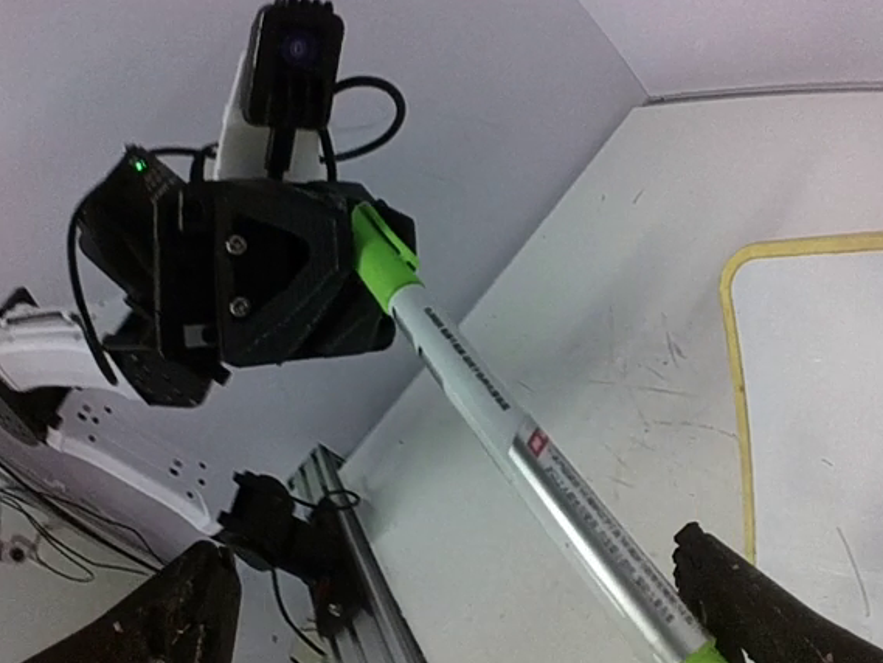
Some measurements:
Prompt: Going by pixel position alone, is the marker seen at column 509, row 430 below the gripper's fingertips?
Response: No

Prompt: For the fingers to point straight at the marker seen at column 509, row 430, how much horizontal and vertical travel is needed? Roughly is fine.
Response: Right 9mm, up 25mm

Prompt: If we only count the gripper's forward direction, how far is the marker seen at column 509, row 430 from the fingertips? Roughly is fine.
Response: 14mm

